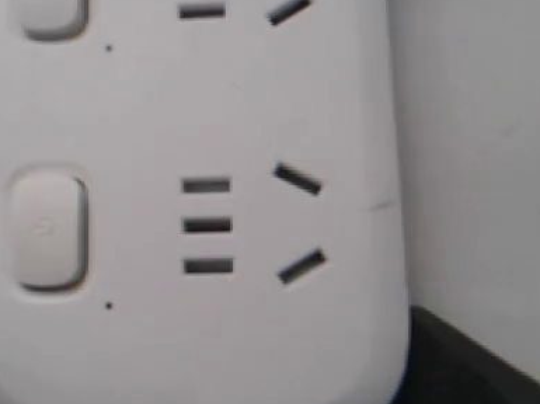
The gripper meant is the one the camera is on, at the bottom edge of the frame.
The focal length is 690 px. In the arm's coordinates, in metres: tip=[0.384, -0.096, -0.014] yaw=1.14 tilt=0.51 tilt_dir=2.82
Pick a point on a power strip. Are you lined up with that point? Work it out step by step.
Power strip: pixel (178, 243)
Spot straight below the gripper: (183, 389)
Offset right in the image ≈ 0.001 m
Offset up in the image ≈ 0.022 m
Image right, in the arm's axes = (cos(yaw), sin(yaw)) = (cos(1.14), sin(1.14)) = (0.418, 0.909)
Image up, in the arm's axes = (-sin(yaw), cos(yaw)) = (-0.909, 0.418)
Move = offset right × image right + offset up × image up = 0.001 × (0.418, 0.909) + 0.022 × (-0.909, 0.418) = (-0.020, 0.010) m
New position = tip + move = (0.384, -0.096) + (-0.020, 0.010) = (0.364, -0.086) m
Distance to move = √((-0.020)² + 0.010²) = 0.022 m
Lined up (within 0.02 m)? 0.022 ≥ 0.02, so no
